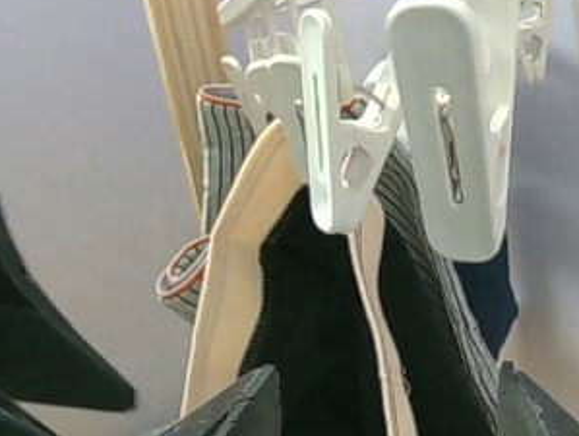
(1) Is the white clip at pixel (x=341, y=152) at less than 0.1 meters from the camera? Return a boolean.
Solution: False
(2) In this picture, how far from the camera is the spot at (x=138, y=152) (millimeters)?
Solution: 769 millimeters
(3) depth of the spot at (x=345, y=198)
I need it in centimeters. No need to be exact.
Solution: 20 centimeters
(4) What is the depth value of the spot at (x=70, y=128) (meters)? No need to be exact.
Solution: 0.74 meters
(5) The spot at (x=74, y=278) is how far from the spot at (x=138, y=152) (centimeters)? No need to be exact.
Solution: 14 centimeters
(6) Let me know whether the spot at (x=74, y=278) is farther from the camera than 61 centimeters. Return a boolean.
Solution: True
